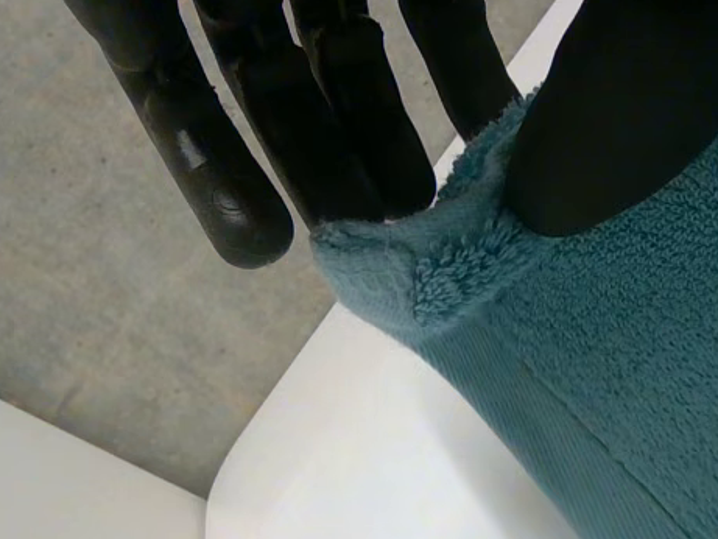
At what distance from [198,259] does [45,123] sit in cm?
15.0

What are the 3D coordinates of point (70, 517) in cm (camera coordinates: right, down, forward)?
(-19.0, 16.4, 42.4)

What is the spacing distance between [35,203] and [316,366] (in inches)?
9.79

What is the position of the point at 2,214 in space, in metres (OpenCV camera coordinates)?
(-0.268, -0.042, 0.483)

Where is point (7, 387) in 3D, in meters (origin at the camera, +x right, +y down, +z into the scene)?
(-0.277, 0.093, 0.509)

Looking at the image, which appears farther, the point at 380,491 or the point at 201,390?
the point at 201,390

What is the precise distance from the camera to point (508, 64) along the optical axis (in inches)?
21.13

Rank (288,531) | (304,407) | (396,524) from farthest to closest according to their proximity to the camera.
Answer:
(304,407) > (288,531) > (396,524)

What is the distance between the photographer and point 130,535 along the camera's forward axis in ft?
1.454

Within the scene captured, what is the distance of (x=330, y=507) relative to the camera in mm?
336

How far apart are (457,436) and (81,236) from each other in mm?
357

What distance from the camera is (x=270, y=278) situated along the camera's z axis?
1.760ft

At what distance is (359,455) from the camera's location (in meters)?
0.342

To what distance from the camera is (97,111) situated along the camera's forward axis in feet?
1.581

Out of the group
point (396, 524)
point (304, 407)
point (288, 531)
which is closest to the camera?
point (396, 524)

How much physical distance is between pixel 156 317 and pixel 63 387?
92 mm

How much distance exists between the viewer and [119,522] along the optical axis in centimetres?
44.8

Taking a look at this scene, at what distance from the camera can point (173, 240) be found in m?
0.513

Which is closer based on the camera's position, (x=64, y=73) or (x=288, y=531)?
(x=288, y=531)

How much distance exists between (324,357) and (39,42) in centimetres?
31.5

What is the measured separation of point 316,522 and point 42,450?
24.4cm

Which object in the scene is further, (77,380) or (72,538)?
(77,380)

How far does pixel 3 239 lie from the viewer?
48.7 cm
